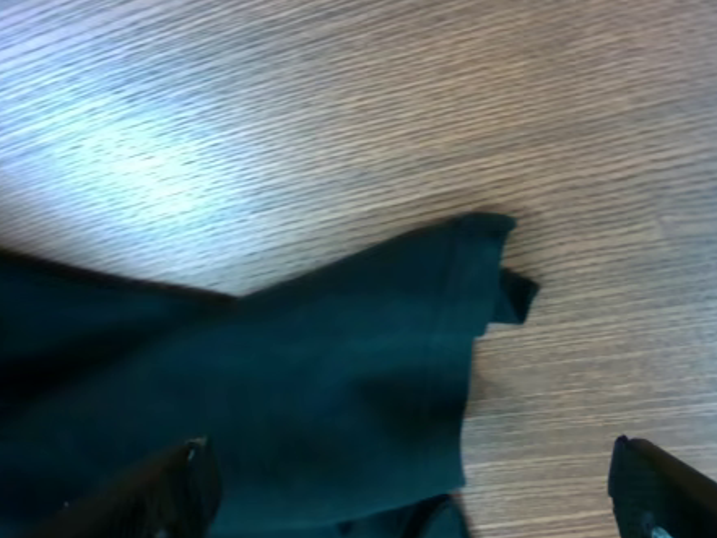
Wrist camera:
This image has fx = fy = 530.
(1) Camera distance of point x=343, y=483?
[A] 27 millimeters
[B] 55 millimeters
[C] 116 millimeters
[D] 243 millimeters
Solution: D
(2) Depth of point x=78, y=420 from the viewer?
[A] 405 millimeters
[B] 261 millimeters
Solution: B
(3) How far away does point x=392, y=20 sit from the point where this was shot?
[A] 407 millimeters
[B] 187 millimeters
Solution: B
(4) how about point x=197, y=129, is it farther than 100 millimeters from the camera
[A] No
[B] Yes
Solution: B
(5) what depth is point x=334, y=503 at
[A] 388 millimeters
[B] 247 millimeters
Solution: B
(6) How long would a straight line from point x=392, y=20 to point x=607, y=441 be?
[A] 192 millimeters
[B] 282 millimeters
[C] 413 millimeters
Solution: A
